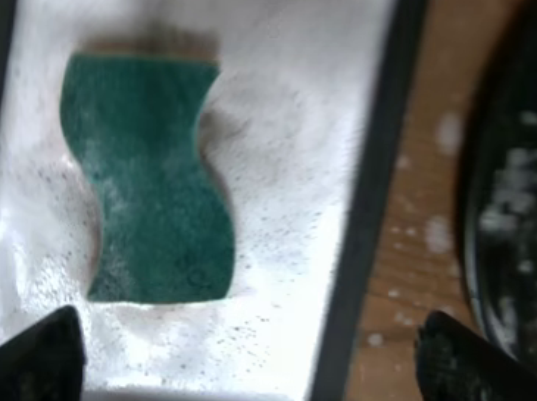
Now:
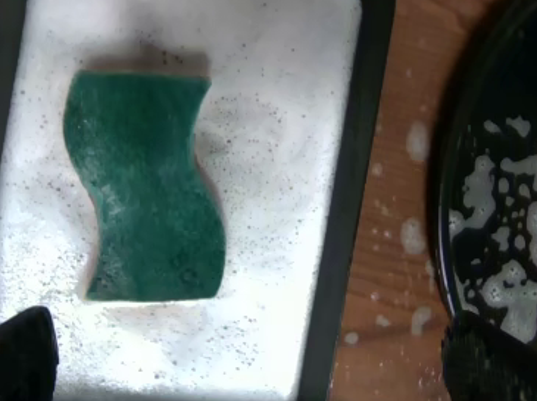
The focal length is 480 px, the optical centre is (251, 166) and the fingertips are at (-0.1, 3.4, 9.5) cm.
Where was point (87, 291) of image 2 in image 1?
[88, 292]
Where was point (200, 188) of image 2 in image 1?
[207, 183]
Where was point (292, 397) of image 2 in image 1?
[304, 400]
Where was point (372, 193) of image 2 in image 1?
[397, 188]
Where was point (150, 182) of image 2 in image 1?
[153, 178]
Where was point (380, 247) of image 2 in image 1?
[402, 245]
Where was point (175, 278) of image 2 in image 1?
[182, 280]
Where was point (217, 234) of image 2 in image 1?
[225, 231]
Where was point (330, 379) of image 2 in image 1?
[345, 381]
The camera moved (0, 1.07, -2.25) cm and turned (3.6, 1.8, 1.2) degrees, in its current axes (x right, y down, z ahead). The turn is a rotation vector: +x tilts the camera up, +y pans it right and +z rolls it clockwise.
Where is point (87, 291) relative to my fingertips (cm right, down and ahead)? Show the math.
Match in image 1: (88, 292)
Lens distortion: small
Without the rotation = (88, 292) rotated by (-3.6, -1.8, -1.2) degrees = (71, 330)
Disparity in y = 330 − 291 = 39 px
Pixels from centre = 330 − 166 = 164 px
Depth = (focal length × move down − pixels from centre × move ahead) ÷ disparity = (480 × 1.07 − 164 × (-2.25)) ÷ 39 = (513.6 − (-369)) ÷ 39 = 882.6 ÷ 39 = 22.6 cm
Right of the camera = (x − centre x) × depth ÷ focal length = (87 − 251) × 22.6 ÷ 480 = -7.7 cm
Down from the camera = (y − centre y) × depth ÷ focal length = (291 − 166) × 22.6 ÷ 480 = 5.9 cm
Offset = (right, down, depth) − fingertips = (-7.7, 5.9, 22.6) − (-0.1, 3.4, 9.5) = (-7.6, 2.5, 13.1) cm
Between the fingers? no
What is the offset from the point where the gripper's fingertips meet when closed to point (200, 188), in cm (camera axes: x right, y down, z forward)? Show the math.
Match in image 1: (207, 183)
Lens distortion: small
Without the rotation = (207, 183) rotated by (-3.6, -1.8, -1.2) degrees = (192, 214)
Disparity in y = 214 − 188 = 26 px
Pixels from centre = 214 − 166 = 48 px
Depth = (focal length × move down − pixels from centre × move ahead) ÷ disparity = (480 × 1.07 − 48 × (-2.25)) ÷ 26 = (513.6 − (-108)) ÷ 26 = 621.6 ÷ 26 = 23.9 cm
Right of the camera = (x − centre x) × depth ÷ focal length = (200 − 251) × 23.9 ÷ 480 = -2.5 cm
Down from the camera = (y − centre y) × depth ÷ focal length = (188 − 166) × 23.9 ÷ 480 = 1.1 cm
Offset = (right, down, depth) − fingertips = (-2.5, 1.1, 23.9) − (-0.1, 3.4, 9.5) = (-2.4, -2.3, 14.4) cm
Between the fingers? no
